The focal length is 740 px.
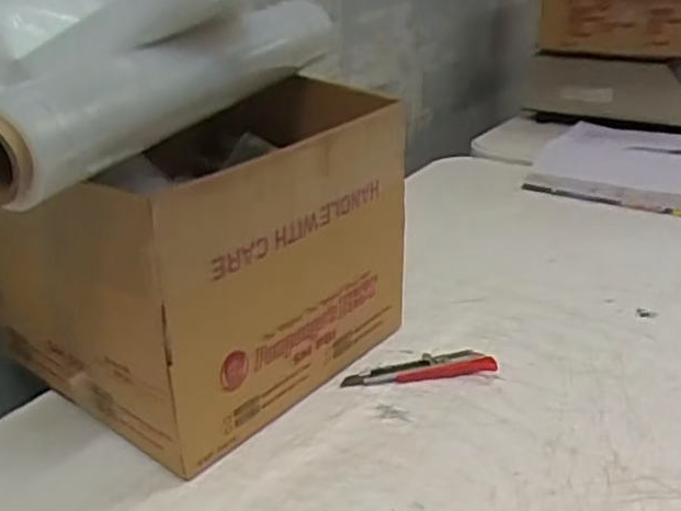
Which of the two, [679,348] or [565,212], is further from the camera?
[565,212]

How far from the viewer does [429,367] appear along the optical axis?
0.833m

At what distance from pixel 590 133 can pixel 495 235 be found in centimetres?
44.3

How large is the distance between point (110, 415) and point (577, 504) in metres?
0.459

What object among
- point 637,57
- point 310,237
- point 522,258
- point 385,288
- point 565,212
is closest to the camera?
point 310,237

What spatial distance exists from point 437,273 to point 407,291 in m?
0.059

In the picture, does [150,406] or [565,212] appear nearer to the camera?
[150,406]

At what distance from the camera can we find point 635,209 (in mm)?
1190

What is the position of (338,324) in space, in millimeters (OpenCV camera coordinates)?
(-2, 75, 808)

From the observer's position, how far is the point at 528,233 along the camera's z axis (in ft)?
3.803

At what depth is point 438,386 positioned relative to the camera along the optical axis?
32.34 inches

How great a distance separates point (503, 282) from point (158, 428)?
543 millimetres

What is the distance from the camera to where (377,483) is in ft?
2.309

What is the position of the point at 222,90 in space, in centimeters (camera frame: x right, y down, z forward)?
(-12.4, -17.3, 77.2)

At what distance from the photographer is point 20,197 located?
52.3 cm

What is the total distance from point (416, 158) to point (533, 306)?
651 mm

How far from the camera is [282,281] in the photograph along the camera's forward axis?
736 mm

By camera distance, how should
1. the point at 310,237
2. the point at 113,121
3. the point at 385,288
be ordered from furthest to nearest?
the point at 385,288, the point at 310,237, the point at 113,121

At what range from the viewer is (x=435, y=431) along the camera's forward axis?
0.763m

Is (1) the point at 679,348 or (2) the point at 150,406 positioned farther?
(1) the point at 679,348

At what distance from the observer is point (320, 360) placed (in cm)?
80.9

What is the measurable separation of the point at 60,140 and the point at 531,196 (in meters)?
0.936

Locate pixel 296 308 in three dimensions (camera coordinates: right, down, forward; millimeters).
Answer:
(-46, 56, 776)
